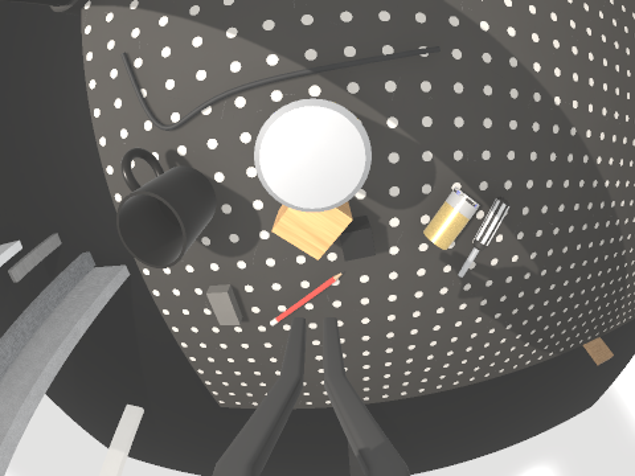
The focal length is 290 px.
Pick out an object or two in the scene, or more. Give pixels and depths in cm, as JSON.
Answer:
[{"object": "pencil", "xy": [306, 299], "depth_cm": 34.2}, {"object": "battery", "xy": [450, 218], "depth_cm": 26.6}, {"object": "cube", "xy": [357, 239], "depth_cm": 27.6}, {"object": "mug", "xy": [154, 220], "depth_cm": 27.5}, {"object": "can", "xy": [312, 155], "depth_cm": 14.9}, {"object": "block", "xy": [312, 228], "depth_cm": 24.8}]

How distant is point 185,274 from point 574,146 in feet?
1.739

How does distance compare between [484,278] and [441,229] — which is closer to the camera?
[441,229]

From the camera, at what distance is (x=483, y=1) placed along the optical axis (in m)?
0.183

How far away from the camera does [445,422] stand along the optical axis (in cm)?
207.8

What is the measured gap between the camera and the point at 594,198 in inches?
10.89

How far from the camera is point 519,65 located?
0.211 meters

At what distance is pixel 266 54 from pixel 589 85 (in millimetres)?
392

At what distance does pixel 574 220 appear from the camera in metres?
0.294

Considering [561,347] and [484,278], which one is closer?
[484,278]

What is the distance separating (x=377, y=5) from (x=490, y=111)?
15.6cm

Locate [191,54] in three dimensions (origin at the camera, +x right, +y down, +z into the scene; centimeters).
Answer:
(-12.4, -17.7, 21.9)

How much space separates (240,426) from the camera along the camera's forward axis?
204.4 cm

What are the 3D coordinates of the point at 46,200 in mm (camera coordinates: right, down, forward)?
(-1521, -209, 1082)

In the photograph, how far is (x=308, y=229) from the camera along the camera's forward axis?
0.817 ft

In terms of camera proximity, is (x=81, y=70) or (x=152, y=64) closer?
(x=152, y=64)

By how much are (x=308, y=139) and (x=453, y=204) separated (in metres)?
0.185

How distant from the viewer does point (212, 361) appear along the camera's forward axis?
419mm
